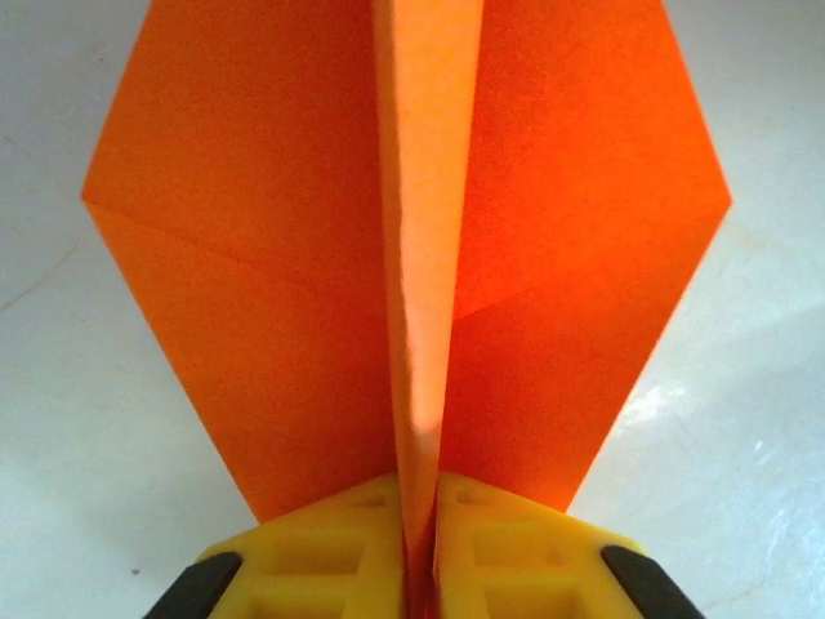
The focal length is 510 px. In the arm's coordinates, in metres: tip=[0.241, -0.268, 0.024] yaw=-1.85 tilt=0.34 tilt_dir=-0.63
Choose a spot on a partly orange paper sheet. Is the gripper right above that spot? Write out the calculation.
Partly orange paper sheet: pixel (299, 154)
Where the gripper would land: (421, 497)
Error right in the picture ~ -0.020 m
Error up in the picture ~ 0.063 m
Picture right, in the arm's axes = (cos(yaw), sin(yaw)) = (cos(-1.85), sin(-1.85)) = (-0.276, -0.961)
Picture up, in the arm's axes = (-sin(yaw), cos(yaw)) = (0.961, -0.276)
Move = error right * picture right + error up * picture up = -0.020 * (-0.276, -0.961) + 0.063 * (0.961, -0.276) = (0.066, 0.002) m
Goal = tip + move = (0.241, -0.268) + (0.066, 0.002) = (0.307, -0.266) m
Length of the move = sqrt(0.066**2 + 0.002**2) = 0.066 m
Lined up (within 0.02 m)? 0.066 >= 0.02, so no
